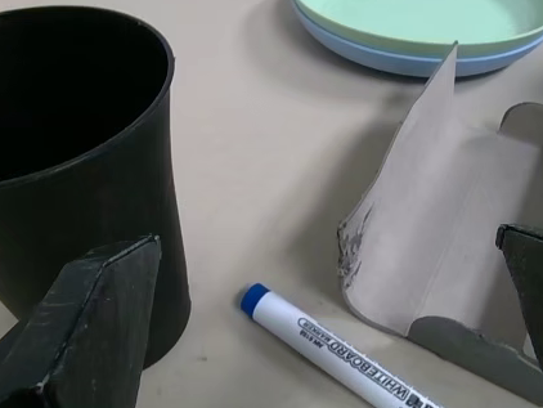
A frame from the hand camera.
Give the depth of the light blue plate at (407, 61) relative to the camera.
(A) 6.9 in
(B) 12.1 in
B
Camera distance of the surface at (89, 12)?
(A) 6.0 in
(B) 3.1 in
A
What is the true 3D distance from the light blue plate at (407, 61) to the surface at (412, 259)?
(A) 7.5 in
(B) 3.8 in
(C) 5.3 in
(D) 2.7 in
C
